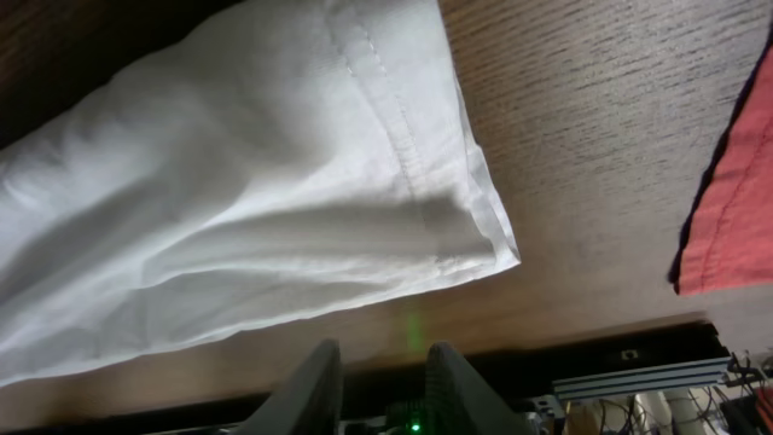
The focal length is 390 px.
TCP correction for the white cloth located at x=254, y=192	Left 4 cm and up 3 cm
the red garment located at x=728, y=251 lateral displacement relative to the gripper	Right 15 cm
jaw tips to the white cloth forward along the gripper's axis	4 cm
